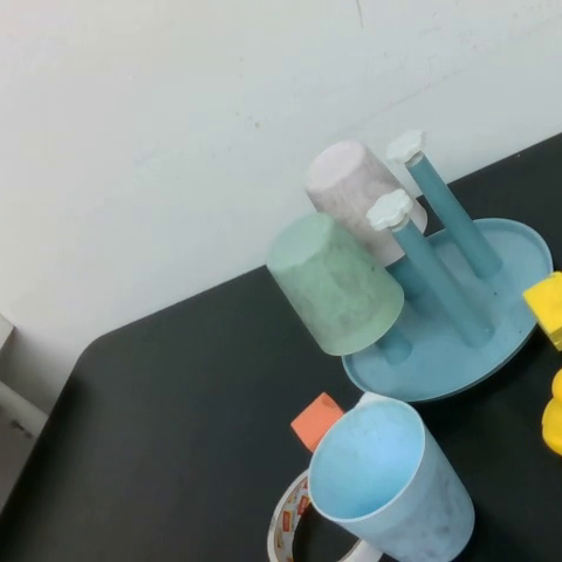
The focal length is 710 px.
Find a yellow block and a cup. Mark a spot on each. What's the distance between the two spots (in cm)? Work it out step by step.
Yellow block: at (561, 303), depth: about 40.2 cm
Cup: at (384, 480), depth: about 37.6 cm
Difference in the image plane: about 13.8 cm
Depth difference = 40.2 - 37.6 = 2.6 cm
Straight-line distance = sqrt(difference in the image plane^2 + depth difference^2) = sqrt(13.8^2 + 2.6^2) = 14.0 cm
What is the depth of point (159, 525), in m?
0.513
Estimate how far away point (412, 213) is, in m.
0.454
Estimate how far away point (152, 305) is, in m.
0.773
